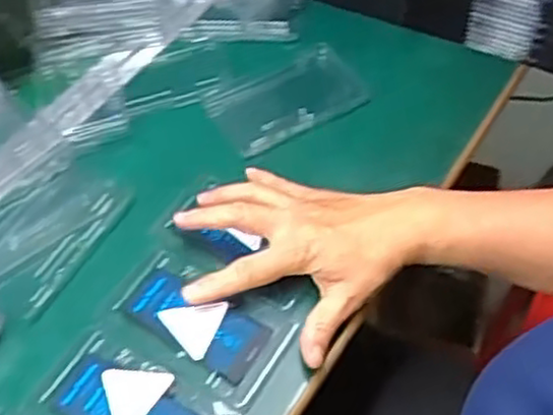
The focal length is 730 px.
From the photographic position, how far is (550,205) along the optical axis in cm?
50.9

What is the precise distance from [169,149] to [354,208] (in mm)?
183

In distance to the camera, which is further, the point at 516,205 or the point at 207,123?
the point at 207,123

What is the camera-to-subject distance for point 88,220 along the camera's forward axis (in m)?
0.569

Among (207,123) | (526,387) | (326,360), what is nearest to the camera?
(526,387)

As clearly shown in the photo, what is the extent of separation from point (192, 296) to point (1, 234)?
173 millimetres

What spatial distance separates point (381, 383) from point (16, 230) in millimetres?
346

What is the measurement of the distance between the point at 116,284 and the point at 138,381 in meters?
0.082

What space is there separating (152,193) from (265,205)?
0.108 meters

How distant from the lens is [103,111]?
0.632 metres

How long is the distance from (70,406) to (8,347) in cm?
6.6

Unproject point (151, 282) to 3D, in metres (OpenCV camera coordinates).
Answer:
(-0.091, 0.054, 0.534)

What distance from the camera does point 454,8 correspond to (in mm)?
658

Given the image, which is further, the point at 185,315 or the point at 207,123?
the point at 207,123

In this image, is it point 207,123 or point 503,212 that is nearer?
point 503,212

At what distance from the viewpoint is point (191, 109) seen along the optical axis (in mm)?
644

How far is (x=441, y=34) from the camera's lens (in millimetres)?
692

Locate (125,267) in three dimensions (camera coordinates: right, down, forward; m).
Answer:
(-0.112, 0.044, 0.543)

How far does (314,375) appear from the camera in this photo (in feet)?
1.609

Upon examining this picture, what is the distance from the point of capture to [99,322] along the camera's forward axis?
51.3 centimetres

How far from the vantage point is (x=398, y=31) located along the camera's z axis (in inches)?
27.64

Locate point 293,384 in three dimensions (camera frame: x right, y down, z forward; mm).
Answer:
(11, 117, 491)

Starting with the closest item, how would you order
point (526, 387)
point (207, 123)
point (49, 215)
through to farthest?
point (526, 387) < point (49, 215) < point (207, 123)
